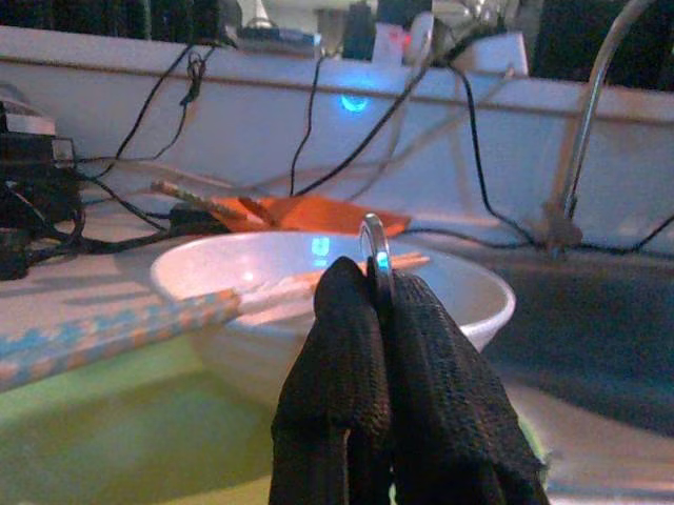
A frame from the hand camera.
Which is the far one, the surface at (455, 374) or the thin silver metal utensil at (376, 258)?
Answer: The thin silver metal utensil at (376, 258).
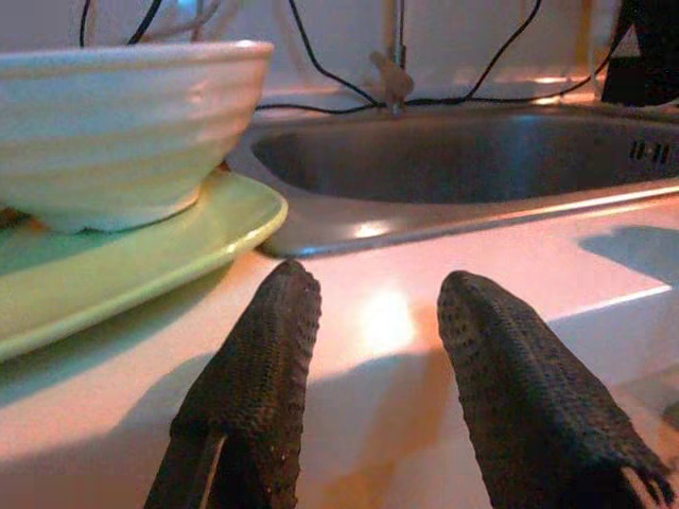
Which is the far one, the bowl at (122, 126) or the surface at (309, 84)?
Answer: The surface at (309, 84).
